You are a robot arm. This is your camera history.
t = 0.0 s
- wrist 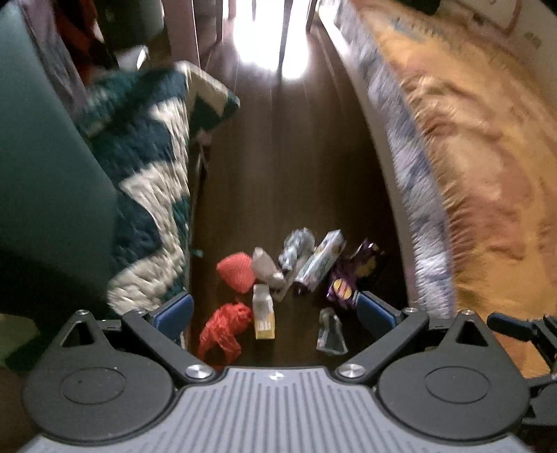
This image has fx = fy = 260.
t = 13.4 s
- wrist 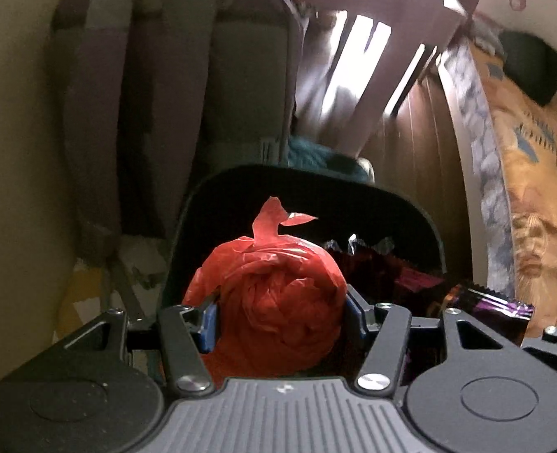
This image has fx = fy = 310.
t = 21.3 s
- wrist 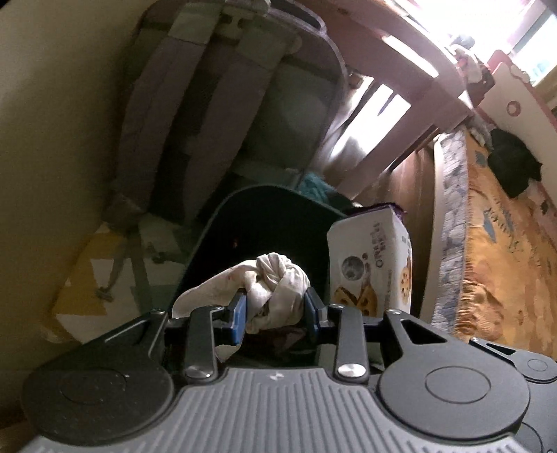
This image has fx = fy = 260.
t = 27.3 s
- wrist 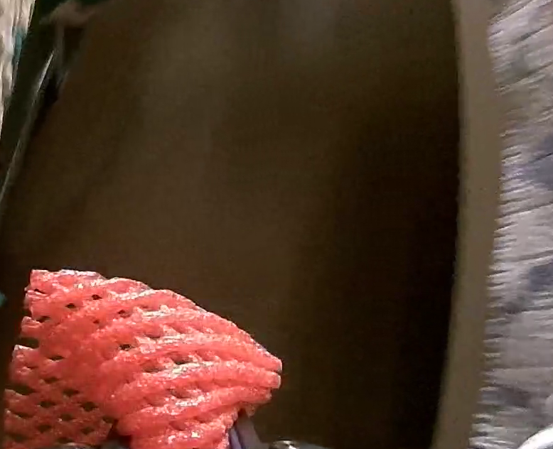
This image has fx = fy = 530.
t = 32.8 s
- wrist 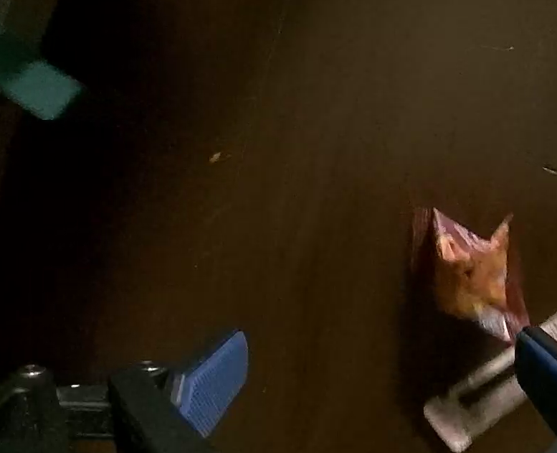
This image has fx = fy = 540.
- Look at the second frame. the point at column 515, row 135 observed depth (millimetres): 792
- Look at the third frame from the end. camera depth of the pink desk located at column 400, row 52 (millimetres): 380
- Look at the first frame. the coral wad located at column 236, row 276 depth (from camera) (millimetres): 635
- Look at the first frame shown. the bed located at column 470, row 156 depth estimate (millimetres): 377
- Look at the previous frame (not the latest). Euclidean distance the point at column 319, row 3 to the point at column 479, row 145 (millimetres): 392
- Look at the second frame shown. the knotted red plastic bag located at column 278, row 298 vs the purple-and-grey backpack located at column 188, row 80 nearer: knotted red plastic bag
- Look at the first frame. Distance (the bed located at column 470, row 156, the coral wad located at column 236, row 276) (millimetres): 585
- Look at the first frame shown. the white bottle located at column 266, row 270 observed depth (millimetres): 611
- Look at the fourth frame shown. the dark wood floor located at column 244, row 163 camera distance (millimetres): 688
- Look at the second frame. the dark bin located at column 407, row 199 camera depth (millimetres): 268
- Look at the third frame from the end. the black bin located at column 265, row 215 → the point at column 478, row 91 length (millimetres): 1471
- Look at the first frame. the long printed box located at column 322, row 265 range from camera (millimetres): 652
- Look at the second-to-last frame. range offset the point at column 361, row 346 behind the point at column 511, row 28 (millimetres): 148
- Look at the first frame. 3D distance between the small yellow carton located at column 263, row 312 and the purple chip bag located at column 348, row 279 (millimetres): 238
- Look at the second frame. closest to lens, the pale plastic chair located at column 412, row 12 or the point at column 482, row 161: pale plastic chair located at column 412, row 12
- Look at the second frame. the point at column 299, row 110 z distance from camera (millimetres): 1211
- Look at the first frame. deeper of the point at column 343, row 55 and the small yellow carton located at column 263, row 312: point at column 343, row 55
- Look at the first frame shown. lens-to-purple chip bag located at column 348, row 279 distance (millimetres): 663
